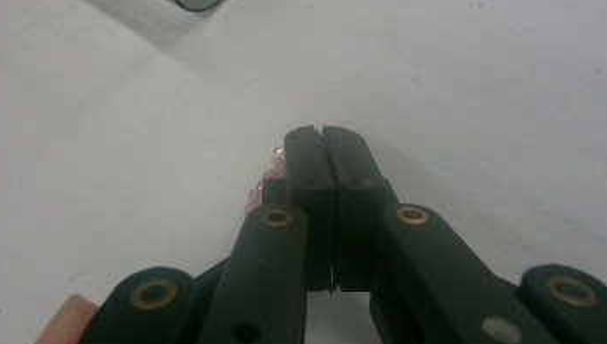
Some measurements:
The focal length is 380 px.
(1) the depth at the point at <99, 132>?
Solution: around 0.132 m
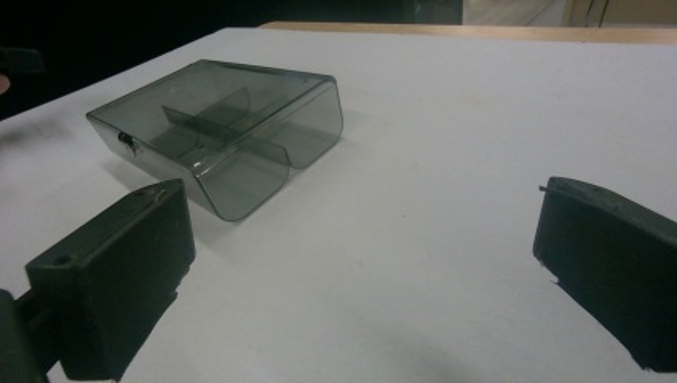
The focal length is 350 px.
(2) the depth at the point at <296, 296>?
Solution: around 0.171 m
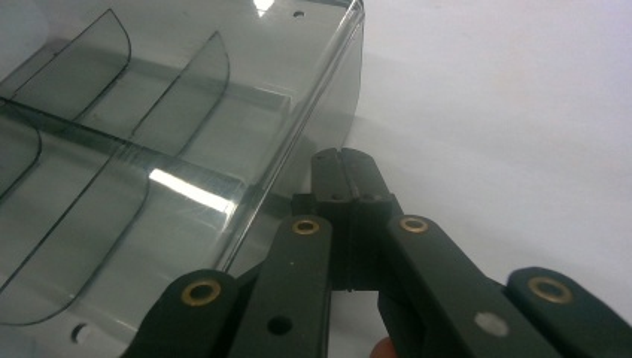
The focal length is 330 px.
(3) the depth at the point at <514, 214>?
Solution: around 0.113 m
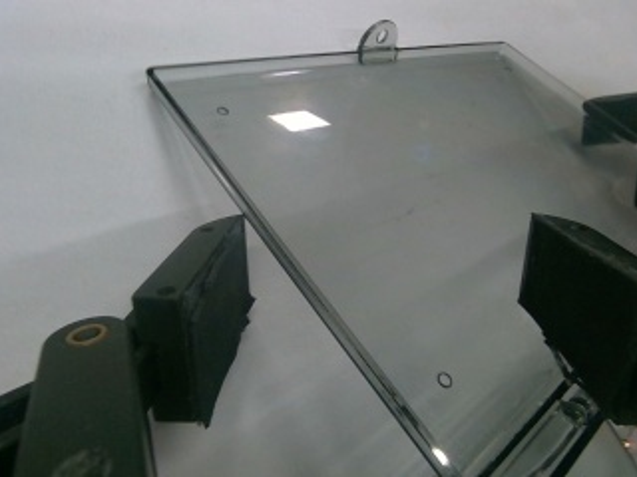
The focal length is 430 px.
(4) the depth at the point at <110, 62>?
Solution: around 0.122 m
